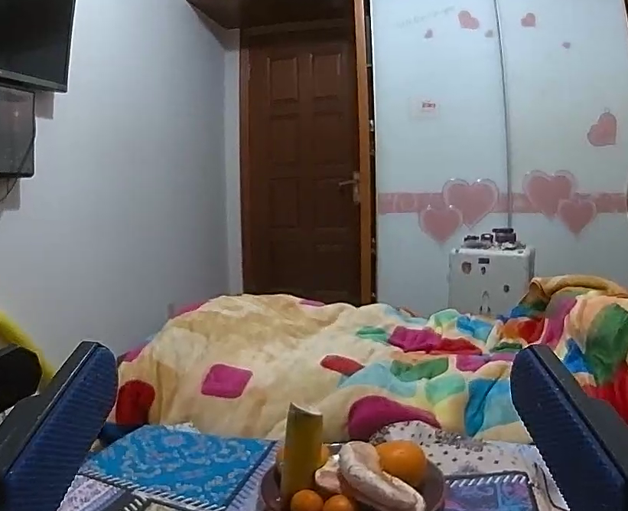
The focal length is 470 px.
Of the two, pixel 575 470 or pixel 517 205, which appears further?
pixel 517 205

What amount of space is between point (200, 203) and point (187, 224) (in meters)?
0.196

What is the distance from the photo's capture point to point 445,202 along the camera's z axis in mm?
2299

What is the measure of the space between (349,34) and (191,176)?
138.2 centimetres

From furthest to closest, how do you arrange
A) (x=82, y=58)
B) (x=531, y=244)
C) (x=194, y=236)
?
(x=194, y=236) > (x=531, y=244) > (x=82, y=58)

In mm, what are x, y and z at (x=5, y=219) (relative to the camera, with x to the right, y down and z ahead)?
(-1031, -101, 1341)

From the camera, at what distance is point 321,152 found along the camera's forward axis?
301.5cm

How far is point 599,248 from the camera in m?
2.095

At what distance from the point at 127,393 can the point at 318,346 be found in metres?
0.441

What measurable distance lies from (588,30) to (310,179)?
1942 mm

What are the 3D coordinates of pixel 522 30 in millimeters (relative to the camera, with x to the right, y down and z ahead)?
(1084, -1138, 2069)

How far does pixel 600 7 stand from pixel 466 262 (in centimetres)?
158.9

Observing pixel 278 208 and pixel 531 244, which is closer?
pixel 531 244

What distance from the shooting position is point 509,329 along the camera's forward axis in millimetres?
1255

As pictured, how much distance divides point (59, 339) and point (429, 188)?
1.829 meters

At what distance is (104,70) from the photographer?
1.818 meters

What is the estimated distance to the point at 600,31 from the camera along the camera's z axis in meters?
1.953

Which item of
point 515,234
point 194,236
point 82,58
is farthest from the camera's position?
point 194,236

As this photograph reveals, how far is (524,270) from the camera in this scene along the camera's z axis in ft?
6.108

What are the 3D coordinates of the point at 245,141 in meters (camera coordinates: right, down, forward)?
(-0.470, -0.772, 3.140)

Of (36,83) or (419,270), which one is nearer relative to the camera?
(36,83)

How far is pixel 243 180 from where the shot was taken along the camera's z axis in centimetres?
317.3

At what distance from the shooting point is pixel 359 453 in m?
0.439
